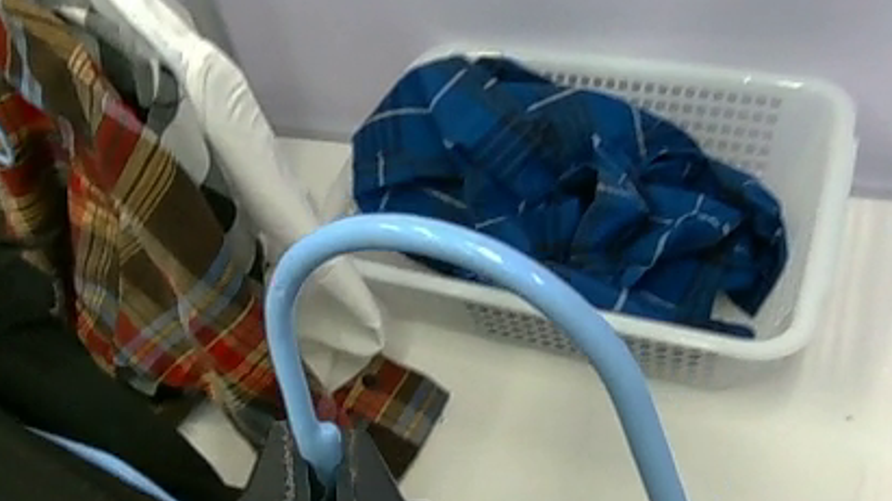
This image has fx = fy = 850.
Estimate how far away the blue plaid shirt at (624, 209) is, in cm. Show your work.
Physical span ≈ 31.0 cm
Edges: (378, 108), (777, 272)
Span in the image = sqrt((777 - 378)^2 + (272 - 108)^2) = 431 px
Depth = focal length * physical span / span in the image = 850 * 31.0 / 431 = 61.1 cm
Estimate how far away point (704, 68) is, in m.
0.671
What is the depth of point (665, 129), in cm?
64.9
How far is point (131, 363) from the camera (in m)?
0.562
